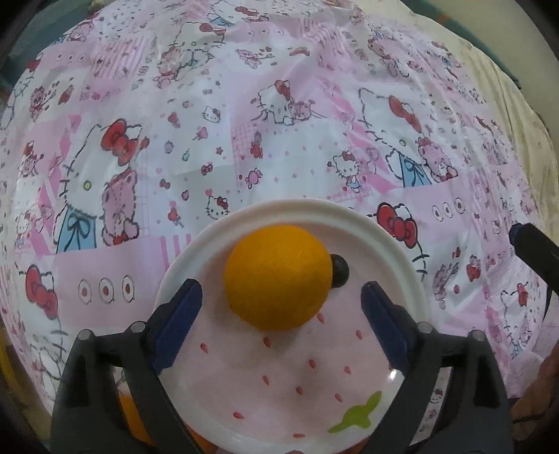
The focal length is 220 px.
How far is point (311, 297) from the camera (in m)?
0.11
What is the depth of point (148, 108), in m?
0.16
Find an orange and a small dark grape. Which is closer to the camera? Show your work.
Orange: at (277, 277), depth ≈ 10.4 cm
Small dark grape: at (339, 269), depth ≈ 14.8 cm
Compare the depths: 10.4 < 14.8
Closer to the camera: orange
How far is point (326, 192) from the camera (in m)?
0.17
